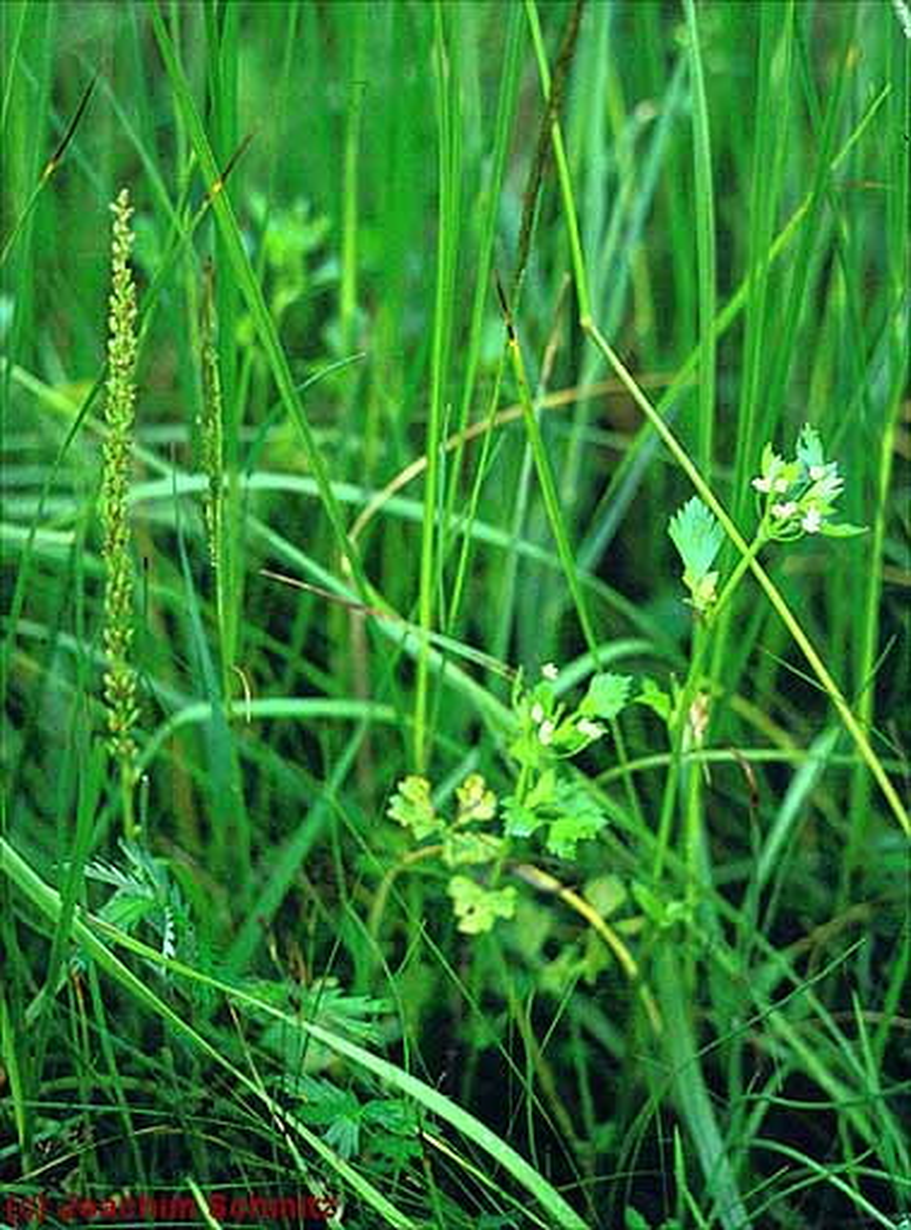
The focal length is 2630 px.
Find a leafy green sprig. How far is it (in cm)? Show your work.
Position in the image: (525, 805)
Opposite edges: (448, 890), (614, 676)
Size in pixels = √((614 - 448)² + (890 - 676)²) = 271 px
Actual size ≈ 7.3 cm
Depth = focal length · actual size / size in pixels = 2630 · 7.3 / 271 = 70.8 cm
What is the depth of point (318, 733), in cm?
86.5
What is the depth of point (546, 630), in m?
0.88
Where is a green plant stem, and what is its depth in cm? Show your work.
Position in the image: (686, 717)
Opposite edges: (657, 875), (763, 524)
Size in pixels = √((763 - 657)² + (875 - 524)²) = 367 px
Actual size ≈ 9.6 cm
Depth = focal length · actual size / size in pixels = 2630 · 9.6 / 367 = 68.8 cm
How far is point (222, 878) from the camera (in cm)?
79.0
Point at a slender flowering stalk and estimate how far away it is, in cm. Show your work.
Position in the image: (116, 512)
Opposite edges: (121, 195), (131, 839)
Size in pixels = √((131 - 121)² + (839 - 195)²) = 644 px
Actual size ≈ 15.8 cm
Depth = focal length · actual size / size in pixels = 2630 · 15.8 / 644 = 64.5 cm
